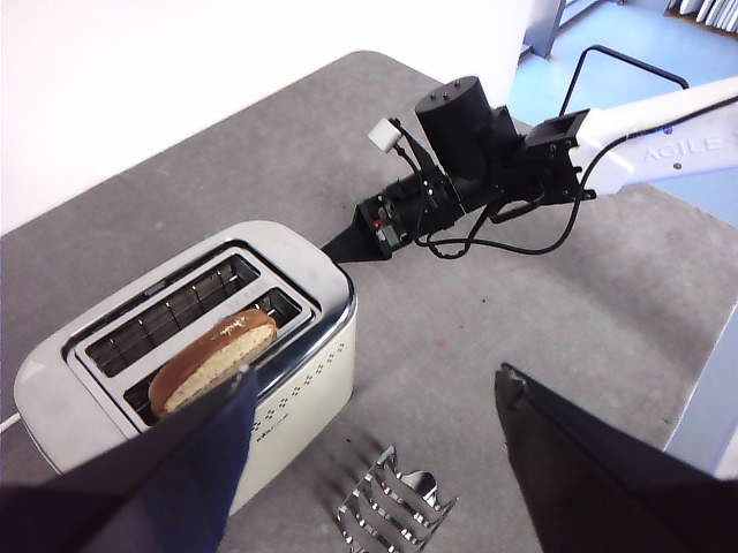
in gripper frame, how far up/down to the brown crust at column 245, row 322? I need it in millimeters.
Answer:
You'd move 92 millimeters down.
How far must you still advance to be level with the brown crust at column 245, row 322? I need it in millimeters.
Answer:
231 millimeters or so.
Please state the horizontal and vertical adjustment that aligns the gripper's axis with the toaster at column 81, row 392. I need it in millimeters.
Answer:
It's 209 millimeters left and 135 millimeters down in the gripper's frame.
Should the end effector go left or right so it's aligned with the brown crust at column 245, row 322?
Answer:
Left, that's it.
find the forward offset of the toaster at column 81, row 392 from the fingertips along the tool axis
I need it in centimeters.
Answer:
About 20.5 centimeters along the axis.
